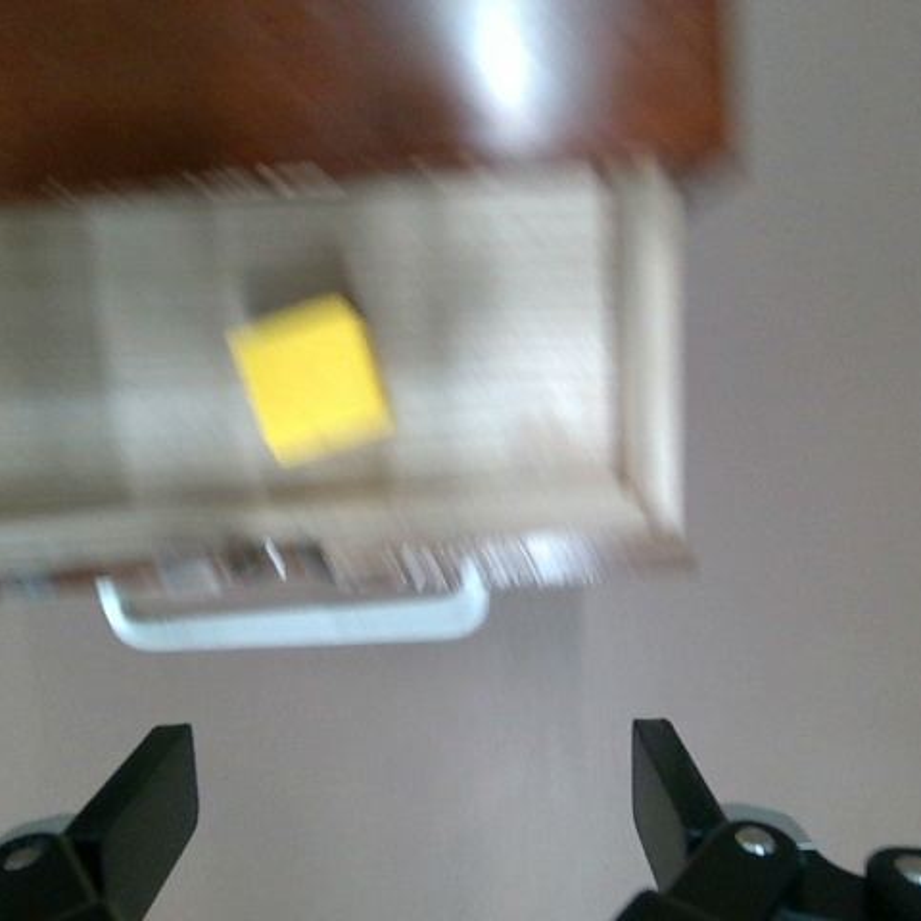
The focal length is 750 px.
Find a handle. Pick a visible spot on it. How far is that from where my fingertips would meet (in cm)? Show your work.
Where the fingertips would meet: at (414, 733), depth ≈ 16.4 cm
Handle: at (248, 634), depth ≈ 34.1 cm
Ahead = object depth - fingertip depth = 34.1 - 16.4 = 17.7 cm
Right of the fingertips ≈ -8.8 cm
Down from the fingertips ≈ 1.9 cm
Total distance = sqrt(ahead^2 + right^2 + down^2) = sqrt(17.7^2 + (-8.8)^2 + 1.9^2) = 19.9 cm
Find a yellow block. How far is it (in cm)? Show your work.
Location: (307, 365)
Opposite edges: (250, 400), (375, 358)
Span in the image = sqrt((375 - 250)^2 + (400 - 358)^2) = 132 px
Actual span ≈ 5.1 cm
Distance from the camera = focal length * actual span / span in the image = 750 * 5.1 / 132 = 29.0 cm
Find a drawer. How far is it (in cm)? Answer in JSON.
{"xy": [56, 413], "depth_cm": 34.3}
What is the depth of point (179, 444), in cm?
34.6
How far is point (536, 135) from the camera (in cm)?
25.0
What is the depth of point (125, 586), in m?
0.288
